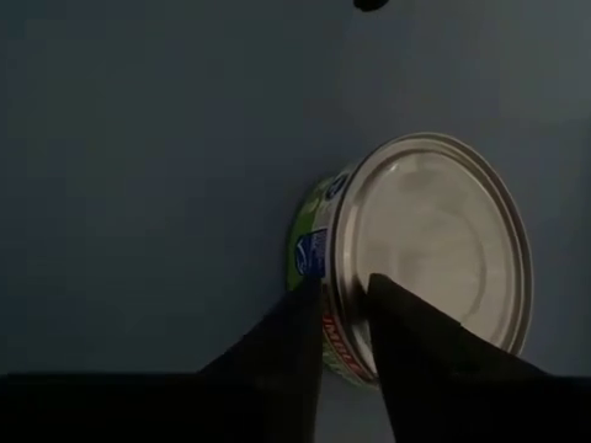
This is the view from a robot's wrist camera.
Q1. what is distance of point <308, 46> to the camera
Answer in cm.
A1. ~14.7 centimeters.

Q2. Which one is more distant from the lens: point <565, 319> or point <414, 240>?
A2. Point <565, 319>.

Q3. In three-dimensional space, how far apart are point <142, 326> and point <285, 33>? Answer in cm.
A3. ~10.8 centimeters.

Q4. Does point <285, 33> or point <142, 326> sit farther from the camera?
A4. Point <285, 33>.

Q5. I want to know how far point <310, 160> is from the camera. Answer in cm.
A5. ~13.9 centimeters.

